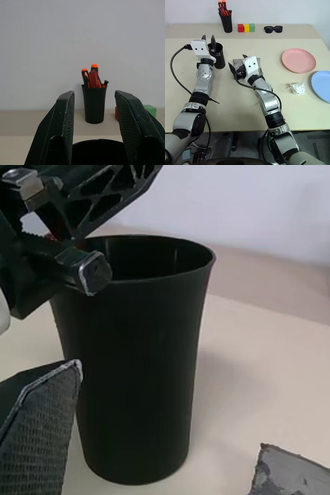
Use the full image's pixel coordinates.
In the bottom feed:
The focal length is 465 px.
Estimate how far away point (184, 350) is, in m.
0.218
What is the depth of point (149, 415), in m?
0.222
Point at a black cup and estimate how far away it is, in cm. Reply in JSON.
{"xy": [130, 368], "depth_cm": 20.5}
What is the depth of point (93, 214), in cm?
16.2
